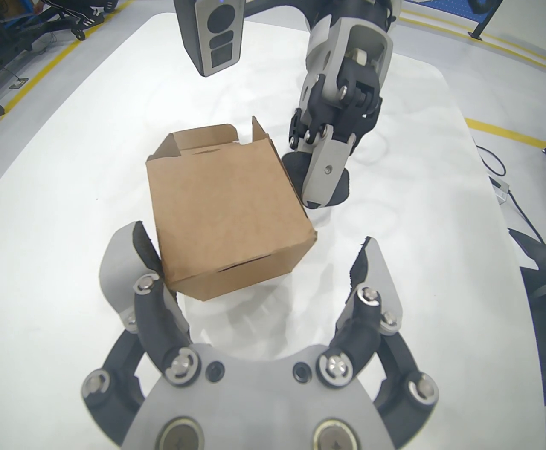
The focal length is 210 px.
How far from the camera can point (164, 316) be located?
7.1 centimetres

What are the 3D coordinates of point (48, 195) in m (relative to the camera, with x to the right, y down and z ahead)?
(-0.221, -0.035, 0.199)

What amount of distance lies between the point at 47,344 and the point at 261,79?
39.5 centimetres

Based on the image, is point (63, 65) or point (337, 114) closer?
point (337, 114)

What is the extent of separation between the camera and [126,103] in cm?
26.4

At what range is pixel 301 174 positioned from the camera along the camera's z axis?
149 millimetres

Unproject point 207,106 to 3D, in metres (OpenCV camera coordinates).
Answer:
(-0.072, -0.165, 0.271)

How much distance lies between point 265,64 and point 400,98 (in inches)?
8.98

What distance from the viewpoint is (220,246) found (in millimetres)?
102

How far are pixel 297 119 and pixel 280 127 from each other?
0.364ft

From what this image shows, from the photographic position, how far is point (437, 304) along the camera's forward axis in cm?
18.1

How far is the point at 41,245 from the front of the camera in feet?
0.580

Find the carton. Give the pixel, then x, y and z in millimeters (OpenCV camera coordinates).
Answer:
(222,213), at (-21, -8, 110)

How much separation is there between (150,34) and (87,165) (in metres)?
0.318

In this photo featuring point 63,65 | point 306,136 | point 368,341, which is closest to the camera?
point 368,341

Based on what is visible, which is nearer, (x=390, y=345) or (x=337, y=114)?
(x=390, y=345)

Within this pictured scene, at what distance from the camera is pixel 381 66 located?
11.8 cm

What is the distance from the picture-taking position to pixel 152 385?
13.9 cm
